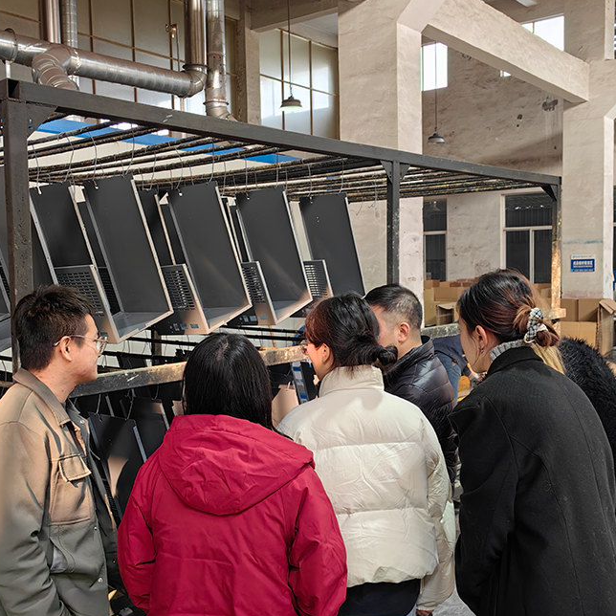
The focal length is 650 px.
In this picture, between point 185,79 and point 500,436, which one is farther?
point 185,79

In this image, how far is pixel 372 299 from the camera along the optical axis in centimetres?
271

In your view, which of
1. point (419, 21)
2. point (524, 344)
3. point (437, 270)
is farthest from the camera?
point (437, 270)

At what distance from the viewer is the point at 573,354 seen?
78.5 inches

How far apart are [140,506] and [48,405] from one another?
0.52m

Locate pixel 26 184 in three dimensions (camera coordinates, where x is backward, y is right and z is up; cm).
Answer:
(-212, -92, 40)

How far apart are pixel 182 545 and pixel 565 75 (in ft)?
36.3

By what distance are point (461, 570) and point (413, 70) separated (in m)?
6.48

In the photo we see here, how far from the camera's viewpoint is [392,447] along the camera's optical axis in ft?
5.81

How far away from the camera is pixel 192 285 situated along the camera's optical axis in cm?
299

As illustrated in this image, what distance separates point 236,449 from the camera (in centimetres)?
140

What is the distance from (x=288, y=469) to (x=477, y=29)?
26.9ft

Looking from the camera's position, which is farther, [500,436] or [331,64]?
[331,64]

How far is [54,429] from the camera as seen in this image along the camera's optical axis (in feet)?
6.01

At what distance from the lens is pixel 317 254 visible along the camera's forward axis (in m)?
3.95

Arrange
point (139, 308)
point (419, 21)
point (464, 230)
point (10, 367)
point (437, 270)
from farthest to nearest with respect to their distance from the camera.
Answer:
point (437, 270), point (464, 230), point (419, 21), point (10, 367), point (139, 308)

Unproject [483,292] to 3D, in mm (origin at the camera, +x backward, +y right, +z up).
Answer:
(-1740, 467, 42)

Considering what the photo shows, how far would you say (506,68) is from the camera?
934 centimetres

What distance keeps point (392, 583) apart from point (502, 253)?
13.6 meters

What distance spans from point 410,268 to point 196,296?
15.0 ft

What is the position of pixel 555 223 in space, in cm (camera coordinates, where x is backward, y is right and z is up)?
(-556, 210, 72)

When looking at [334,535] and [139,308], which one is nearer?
[334,535]

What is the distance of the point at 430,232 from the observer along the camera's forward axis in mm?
17054
